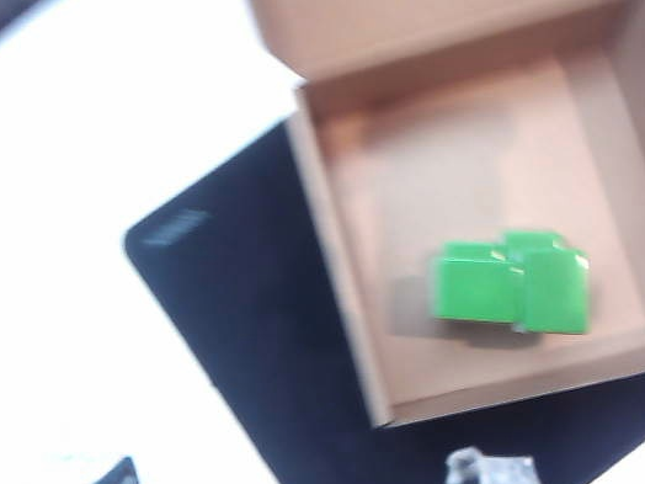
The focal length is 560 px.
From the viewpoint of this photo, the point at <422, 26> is 30.2 cm away.
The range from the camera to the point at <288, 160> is 36.5 cm.
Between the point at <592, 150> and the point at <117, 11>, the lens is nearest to the point at <592, 150>.
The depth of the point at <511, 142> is 34.7 cm.
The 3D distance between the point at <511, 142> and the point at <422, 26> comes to 9.5 cm.
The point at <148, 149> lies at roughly 38.0 cm from the camera.
